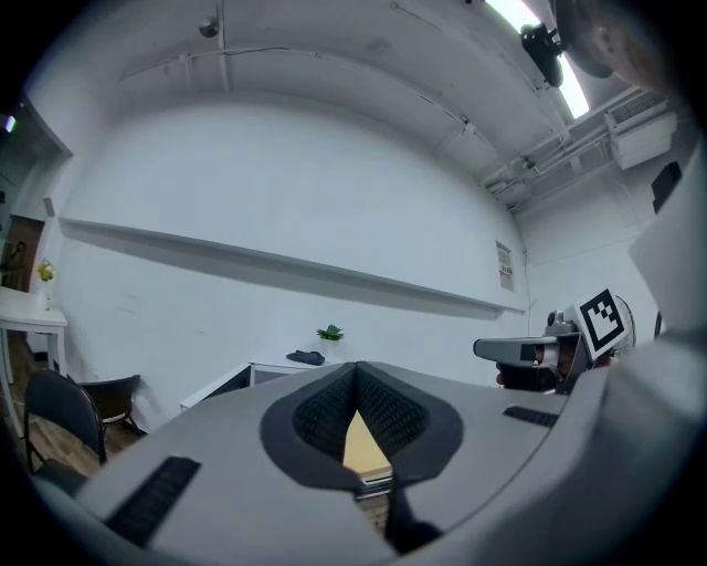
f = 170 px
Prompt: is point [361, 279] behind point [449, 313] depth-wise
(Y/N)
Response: N

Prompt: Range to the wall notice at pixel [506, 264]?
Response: 1.61 m

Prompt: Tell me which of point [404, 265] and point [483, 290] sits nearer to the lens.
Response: point [404, 265]

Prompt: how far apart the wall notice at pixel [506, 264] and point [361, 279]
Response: 1.89 m

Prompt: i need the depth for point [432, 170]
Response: 1.35 m

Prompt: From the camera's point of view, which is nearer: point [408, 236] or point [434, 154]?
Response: point [408, 236]

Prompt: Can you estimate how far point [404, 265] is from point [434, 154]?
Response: 1.45 m

